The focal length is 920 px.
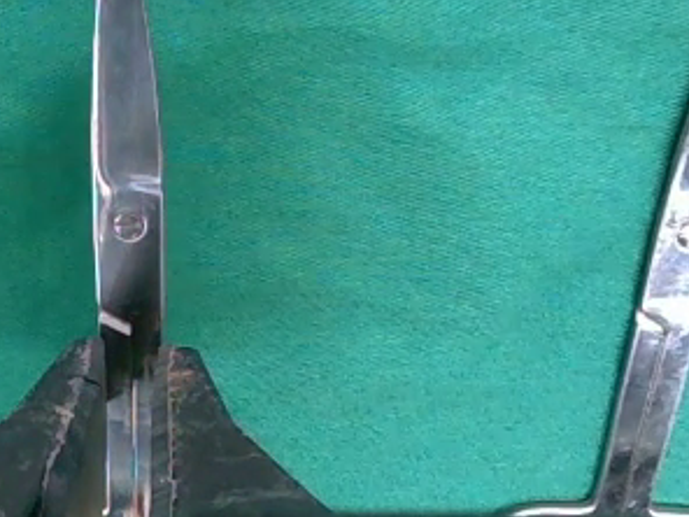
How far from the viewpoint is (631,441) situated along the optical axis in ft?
0.594

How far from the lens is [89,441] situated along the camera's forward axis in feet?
0.380

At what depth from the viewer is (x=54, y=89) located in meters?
0.143

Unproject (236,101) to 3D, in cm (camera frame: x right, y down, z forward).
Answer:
(-1.7, -2.5, 14.6)

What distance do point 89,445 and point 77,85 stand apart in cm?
6.0

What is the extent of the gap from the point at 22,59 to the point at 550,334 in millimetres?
102

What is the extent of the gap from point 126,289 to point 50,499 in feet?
0.185

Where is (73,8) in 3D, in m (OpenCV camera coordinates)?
(-0.042, -0.039, 0.137)

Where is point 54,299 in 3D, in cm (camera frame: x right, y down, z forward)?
(-5.3, 0.7, 16.1)

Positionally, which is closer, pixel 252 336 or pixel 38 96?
pixel 38 96

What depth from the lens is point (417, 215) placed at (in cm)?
15.7

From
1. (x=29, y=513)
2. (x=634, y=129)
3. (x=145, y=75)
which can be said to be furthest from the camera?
(x=634, y=129)

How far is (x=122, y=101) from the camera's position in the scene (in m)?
0.130

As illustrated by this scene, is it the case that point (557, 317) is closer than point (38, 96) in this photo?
No

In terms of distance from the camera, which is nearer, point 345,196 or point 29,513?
point 29,513

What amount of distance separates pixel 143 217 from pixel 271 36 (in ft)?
0.113

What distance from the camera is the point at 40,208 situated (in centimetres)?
15.3

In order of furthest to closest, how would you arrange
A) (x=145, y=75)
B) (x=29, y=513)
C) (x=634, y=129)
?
(x=634, y=129), (x=145, y=75), (x=29, y=513)

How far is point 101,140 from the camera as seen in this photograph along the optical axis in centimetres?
13.0

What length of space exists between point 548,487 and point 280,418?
0.054 m

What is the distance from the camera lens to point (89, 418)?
0.381 ft

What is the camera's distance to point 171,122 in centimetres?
14.7
